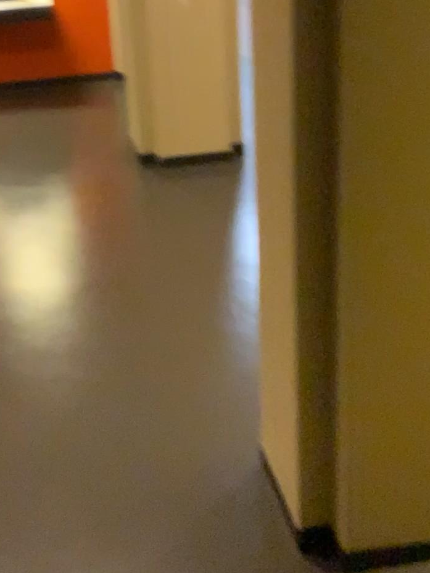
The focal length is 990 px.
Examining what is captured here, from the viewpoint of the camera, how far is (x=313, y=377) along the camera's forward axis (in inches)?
134

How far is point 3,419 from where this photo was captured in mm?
4392

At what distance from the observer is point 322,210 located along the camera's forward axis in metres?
3.12

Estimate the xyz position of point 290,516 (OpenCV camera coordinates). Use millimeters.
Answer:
(271, 831, 3668)

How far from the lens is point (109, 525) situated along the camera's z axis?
12.3ft

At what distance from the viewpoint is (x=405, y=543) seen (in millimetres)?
3612

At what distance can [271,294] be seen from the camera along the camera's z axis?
3.33m

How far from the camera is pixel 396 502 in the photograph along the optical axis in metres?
3.56

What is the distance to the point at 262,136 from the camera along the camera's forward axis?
10.2 ft

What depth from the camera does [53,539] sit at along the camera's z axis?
370cm
